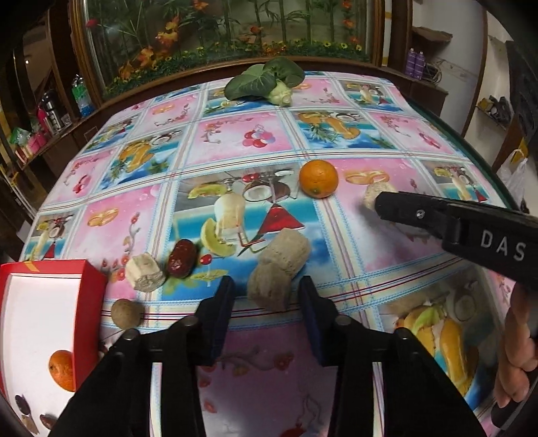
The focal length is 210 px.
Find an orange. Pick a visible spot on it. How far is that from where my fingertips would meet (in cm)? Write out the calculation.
Where the fingertips would meet: pixel (266, 281), depth ≈ 13.1 cm
Orange: pixel (318, 177), depth ≈ 15.0 cm
Ahead = object depth − fingertip depth = 15.0 − 13.1 = 1.9 cm
Right of the fingertips ≈ 3.9 cm
Down from the fingertips ≈ -7.2 cm
Distance = √(ahead² + right² + down²) = √(1.9² + 3.9² + (-7.2)²) = 8.4 cm
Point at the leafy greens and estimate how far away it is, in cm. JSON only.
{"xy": [265, 82], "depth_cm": 27.9}
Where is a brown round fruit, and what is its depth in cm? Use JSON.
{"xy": [125, 313], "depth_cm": 10.2}
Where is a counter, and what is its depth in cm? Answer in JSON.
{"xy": [386, 134], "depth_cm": 24.7}
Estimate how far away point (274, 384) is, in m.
0.092
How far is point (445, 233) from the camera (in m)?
0.060
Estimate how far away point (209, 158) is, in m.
0.219
